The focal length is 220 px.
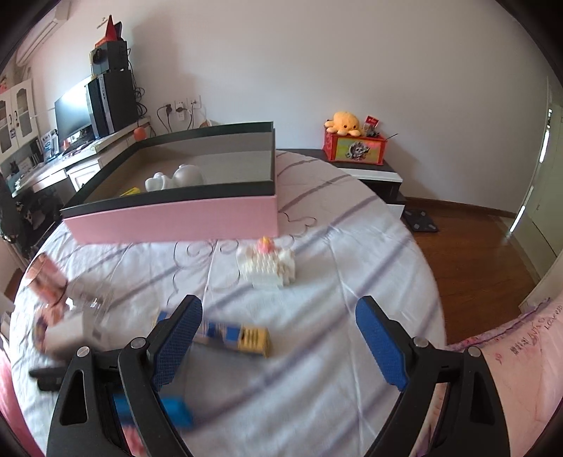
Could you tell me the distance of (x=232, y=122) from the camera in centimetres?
114.4

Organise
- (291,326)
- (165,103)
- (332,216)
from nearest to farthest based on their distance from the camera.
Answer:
1. (291,326)
2. (332,216)
3. (165,103)

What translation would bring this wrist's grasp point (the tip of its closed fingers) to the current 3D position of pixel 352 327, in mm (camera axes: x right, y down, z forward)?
(51, 23, 6)

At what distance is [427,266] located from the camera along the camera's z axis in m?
0.17

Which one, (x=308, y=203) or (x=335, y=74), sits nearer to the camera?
(x=308, y=203)

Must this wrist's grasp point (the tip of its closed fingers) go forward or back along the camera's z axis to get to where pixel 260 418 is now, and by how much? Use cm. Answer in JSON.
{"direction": "back", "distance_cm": 3.7}

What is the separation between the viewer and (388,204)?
106.2 cm

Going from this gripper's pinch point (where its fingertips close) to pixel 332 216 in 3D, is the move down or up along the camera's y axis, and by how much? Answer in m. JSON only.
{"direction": "up", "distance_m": 0.063}

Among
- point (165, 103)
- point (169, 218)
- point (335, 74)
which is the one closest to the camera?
point (169, 218)

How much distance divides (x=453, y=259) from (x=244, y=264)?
5.002 ft

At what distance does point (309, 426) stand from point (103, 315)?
184mm

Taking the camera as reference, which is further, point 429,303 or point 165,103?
point 165,103

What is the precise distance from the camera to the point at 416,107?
3.259 ft

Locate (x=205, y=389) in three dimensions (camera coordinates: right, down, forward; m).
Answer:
(-0.044, 0.092, 0.106)

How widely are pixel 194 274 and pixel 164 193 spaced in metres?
0.08

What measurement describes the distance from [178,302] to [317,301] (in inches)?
4.22

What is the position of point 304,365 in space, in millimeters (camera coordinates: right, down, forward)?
(17, 77, 118)

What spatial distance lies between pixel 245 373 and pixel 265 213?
0.13 metres

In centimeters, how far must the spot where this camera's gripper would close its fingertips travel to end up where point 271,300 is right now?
2.8

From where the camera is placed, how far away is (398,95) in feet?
3.17

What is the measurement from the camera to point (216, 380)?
11.1 centimetres

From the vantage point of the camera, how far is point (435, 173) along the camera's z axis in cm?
129.8

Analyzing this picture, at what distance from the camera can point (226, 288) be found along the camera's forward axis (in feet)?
0.54

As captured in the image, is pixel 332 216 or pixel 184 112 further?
pixel 184 112

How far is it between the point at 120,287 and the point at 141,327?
55mm

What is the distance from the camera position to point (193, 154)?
1.210 ft

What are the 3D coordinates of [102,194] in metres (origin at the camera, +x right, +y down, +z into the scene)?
(-0.276, -0.073, 0.255)
